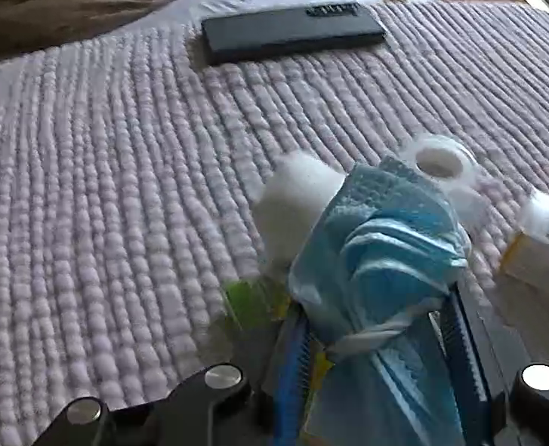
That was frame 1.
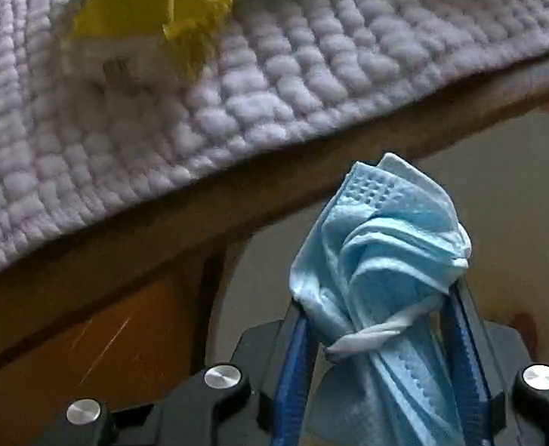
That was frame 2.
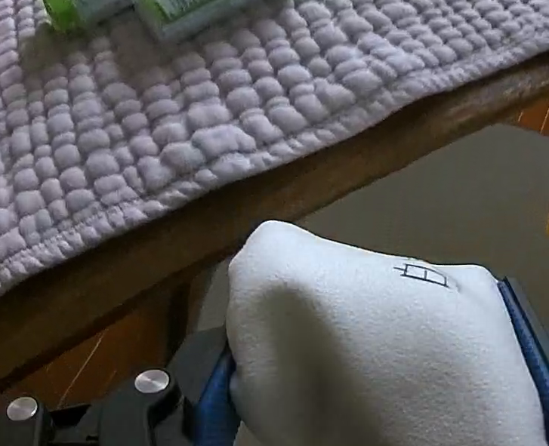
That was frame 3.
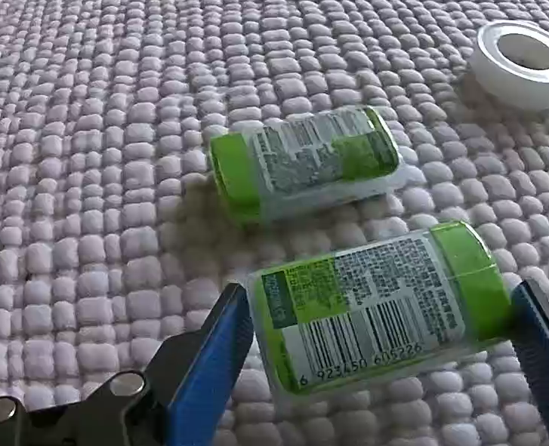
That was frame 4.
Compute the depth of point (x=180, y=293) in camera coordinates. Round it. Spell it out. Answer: Fourteen centimetres
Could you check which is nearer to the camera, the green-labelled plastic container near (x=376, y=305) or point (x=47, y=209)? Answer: The green-labelled plastic container near (x=376, y=305)
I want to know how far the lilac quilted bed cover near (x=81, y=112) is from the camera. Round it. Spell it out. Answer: Nineteen centimetres
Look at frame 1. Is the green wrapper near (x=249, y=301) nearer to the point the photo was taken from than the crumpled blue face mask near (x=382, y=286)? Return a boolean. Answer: False
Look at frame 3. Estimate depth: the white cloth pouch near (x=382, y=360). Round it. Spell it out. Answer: Eight centimetres
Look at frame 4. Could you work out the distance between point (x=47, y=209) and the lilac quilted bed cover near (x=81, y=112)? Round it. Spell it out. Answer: Five centimetres
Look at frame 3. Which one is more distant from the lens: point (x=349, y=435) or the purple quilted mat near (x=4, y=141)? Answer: The purple quilted mat near (x=4, y=141)
